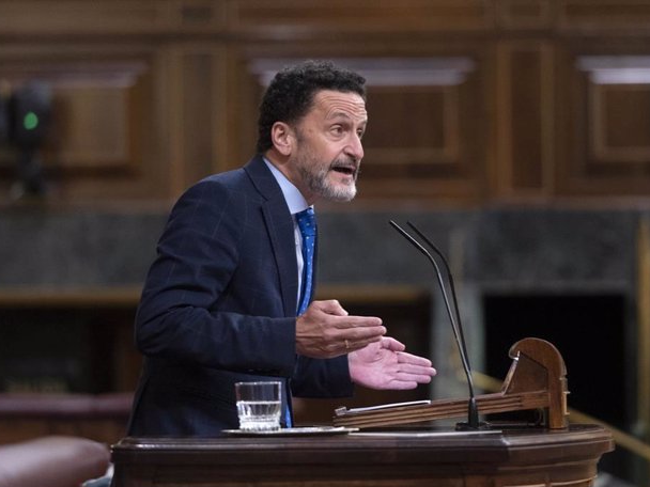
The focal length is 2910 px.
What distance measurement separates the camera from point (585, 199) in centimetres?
1286

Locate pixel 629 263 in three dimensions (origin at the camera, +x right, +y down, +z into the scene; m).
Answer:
(1.30, 0.08, 12.45)

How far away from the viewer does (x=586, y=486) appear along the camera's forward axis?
4299mm

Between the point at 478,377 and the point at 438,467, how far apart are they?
6.93 meters

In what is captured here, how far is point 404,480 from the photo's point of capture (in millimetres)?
3929

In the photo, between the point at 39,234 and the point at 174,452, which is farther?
the point at 39,234

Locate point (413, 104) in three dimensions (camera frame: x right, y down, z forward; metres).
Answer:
(0.39, -0.62, 12.90)

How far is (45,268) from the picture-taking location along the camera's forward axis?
1278 centimetres

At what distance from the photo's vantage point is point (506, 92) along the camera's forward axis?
503 inches

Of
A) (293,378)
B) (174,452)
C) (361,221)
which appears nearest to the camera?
(174,452)

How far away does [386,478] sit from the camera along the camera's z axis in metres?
3.93

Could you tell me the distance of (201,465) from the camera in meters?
3.87

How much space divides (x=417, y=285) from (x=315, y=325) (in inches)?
320

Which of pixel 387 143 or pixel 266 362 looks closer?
pixel 266 362

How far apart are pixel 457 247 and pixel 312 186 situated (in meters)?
7.28

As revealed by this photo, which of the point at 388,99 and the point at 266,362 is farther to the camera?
the point at 388,99

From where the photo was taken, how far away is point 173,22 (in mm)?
12988

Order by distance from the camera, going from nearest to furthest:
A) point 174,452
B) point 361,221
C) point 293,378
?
point 174,452 → point 293,378 → point 361,221

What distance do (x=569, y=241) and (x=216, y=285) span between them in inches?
310

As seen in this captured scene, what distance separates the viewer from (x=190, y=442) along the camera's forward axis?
3956 millimetres

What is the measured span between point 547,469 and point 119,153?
893 centimetres

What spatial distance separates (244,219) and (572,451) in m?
0.96

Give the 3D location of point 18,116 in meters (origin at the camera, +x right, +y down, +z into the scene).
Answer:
(-1.34, -0.55, 12.72)
